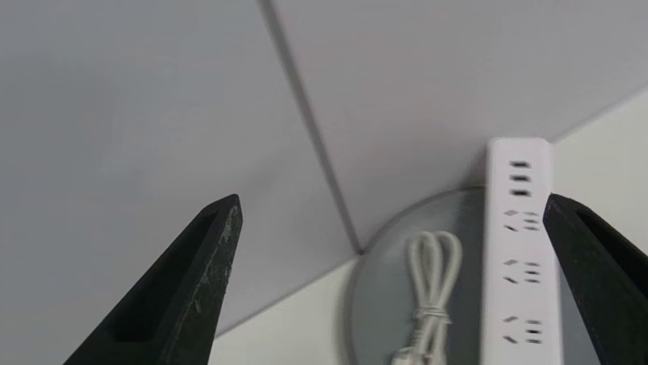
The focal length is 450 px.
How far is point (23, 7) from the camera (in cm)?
16.5
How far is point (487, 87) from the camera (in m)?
0.331
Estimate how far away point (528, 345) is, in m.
0.284
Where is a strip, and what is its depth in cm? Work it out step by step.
Location: (521, 299)
Edge pixels: (482, 295), (559, 295)
Size in the image = 559 - 482 = 77 px
Real size: about 5.0 cm
Depth = focal length * real size / size in the image = 450 * 5.0 / 77 = 29.2 cm
